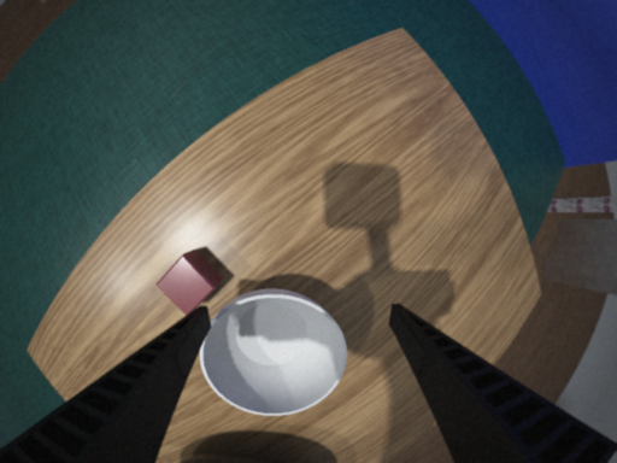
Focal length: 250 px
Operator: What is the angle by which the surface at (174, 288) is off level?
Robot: 0°
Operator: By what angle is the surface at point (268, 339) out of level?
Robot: 0°
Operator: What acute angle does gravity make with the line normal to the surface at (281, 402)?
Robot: 82°
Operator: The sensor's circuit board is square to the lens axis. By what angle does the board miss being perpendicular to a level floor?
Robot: 80°
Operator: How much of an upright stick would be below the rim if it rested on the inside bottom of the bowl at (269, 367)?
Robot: 41 mm
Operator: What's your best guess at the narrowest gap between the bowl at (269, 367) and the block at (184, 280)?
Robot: 12 mm
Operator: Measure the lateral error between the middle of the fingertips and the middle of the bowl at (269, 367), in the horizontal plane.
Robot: 40 mm
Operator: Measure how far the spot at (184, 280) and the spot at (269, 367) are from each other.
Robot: 98 mm
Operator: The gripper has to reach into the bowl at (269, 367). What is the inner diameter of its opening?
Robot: 90 mm
